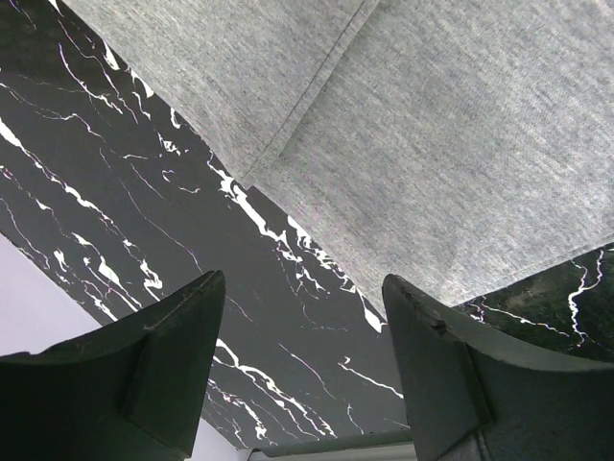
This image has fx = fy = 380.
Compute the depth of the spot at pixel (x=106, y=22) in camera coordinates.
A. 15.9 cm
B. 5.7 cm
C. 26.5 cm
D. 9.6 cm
A. 15.9 cm
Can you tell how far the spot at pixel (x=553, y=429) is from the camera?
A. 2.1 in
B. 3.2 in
A. 2.1 in
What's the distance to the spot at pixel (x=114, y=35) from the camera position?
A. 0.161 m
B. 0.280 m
A. 0.161 m
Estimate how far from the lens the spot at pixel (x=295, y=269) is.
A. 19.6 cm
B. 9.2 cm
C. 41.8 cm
A. 19.6 cm
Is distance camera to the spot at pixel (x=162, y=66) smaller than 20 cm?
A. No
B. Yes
B. Yes
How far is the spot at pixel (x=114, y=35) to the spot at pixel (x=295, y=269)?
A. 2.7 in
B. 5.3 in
B. 5.3 in
